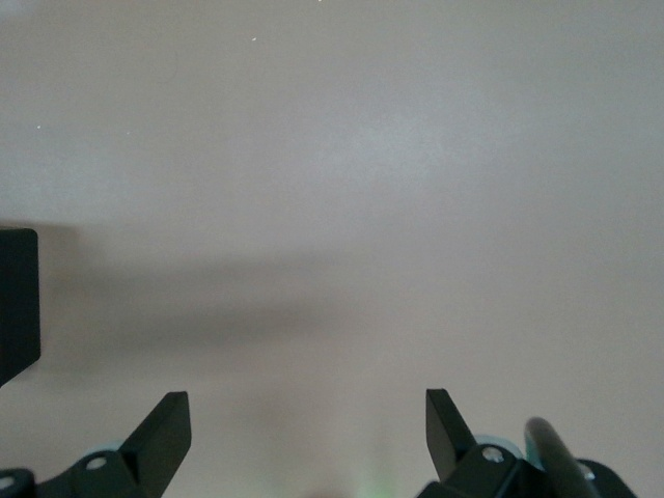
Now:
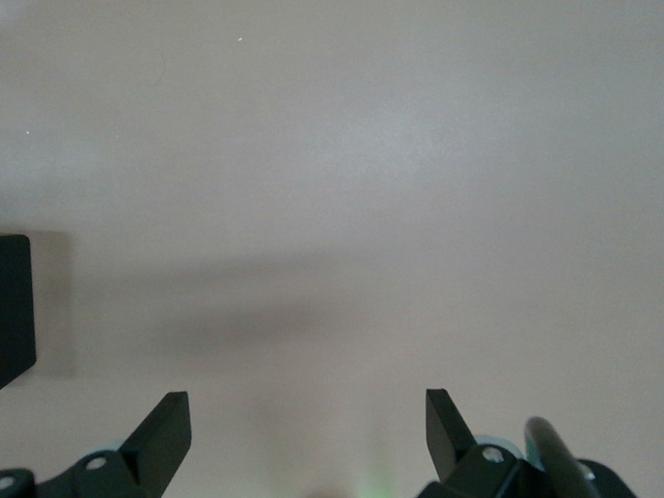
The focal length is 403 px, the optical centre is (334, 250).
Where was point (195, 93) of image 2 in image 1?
[208, 92]
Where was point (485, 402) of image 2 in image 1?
[488, 406]
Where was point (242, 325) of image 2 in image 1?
[248, 324]
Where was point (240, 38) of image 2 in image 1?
[254, 39]
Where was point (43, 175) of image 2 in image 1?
[52, 170]
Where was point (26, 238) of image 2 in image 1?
[33, 232]
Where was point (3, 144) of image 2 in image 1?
[13, 138]
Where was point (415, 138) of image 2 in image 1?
[425, 142]
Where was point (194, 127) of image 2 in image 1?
[206, 125]
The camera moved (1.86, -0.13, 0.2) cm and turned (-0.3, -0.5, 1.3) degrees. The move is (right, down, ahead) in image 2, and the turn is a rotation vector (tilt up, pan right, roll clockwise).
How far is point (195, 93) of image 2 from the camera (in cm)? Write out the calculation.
In image 1: (208, 92)
Lens distortion: small
Without the rotation = (208, 92) rotated by (0.3, 0.5, -1.3) degrees = (208, 93)
Parallax in x = 208 − 195 = 13 px
Pixels from centre = 208 − 334 = -126 px
Depth = (focal length × move right − pixels from centre × move ahead) / parallax = (403 × 1.86 − (-126) × 0.2) / 13 = (749.58 − (-25.2)) / 13 = 774.78 / 13 = 59.6 cm
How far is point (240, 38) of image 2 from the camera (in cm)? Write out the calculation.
In image 1: (254, 39)
Lens distortion: small
Without the rotation = (254, 39) rotated by (0.3, 0.5, -1.3) degrees = (253, 39)
Parallax in x = 253 − 240 = 13 px
Pixels from centre = 253 − 334 = -81 px
Depth = (focal length × move right − pixels from centre × move ahead) / parallax = (403 × 1.86 − (-81) × 0.2) / 13 = (749.58 − (-16.2)) / 13 = 765.78 / 13 = 58.9 cm
